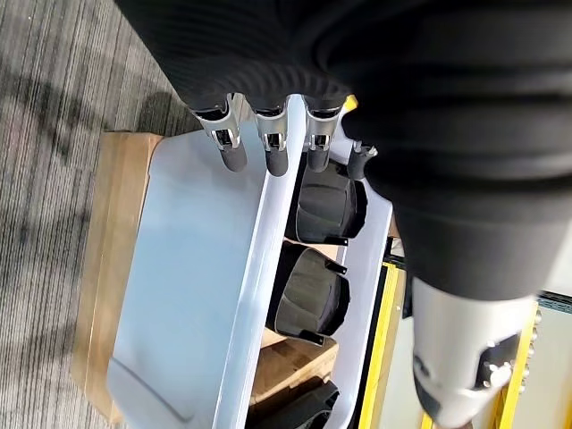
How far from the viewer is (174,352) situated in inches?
11.94

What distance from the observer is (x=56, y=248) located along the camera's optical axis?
452 millimetres

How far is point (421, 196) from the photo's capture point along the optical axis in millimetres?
56

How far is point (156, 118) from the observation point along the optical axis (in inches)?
21.16

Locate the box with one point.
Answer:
(187, 286)

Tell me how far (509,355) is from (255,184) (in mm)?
214

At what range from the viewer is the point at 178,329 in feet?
1.00

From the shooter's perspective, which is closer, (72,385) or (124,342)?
(124,342)

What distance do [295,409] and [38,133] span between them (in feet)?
1.76

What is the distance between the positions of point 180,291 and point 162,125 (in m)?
0.38

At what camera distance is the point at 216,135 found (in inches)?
5.47

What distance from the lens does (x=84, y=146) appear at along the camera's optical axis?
1.505ft

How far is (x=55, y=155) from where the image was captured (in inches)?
17.06

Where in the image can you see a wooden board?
(99, 268)

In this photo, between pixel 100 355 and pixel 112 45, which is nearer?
pixel 100 355

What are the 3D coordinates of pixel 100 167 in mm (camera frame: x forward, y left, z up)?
(457, 312, 102)

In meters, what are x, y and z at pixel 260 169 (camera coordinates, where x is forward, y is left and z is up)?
(0.246, 0.028, 0.054)

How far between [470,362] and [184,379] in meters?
0.29

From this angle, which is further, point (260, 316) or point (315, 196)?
point (315, 196)
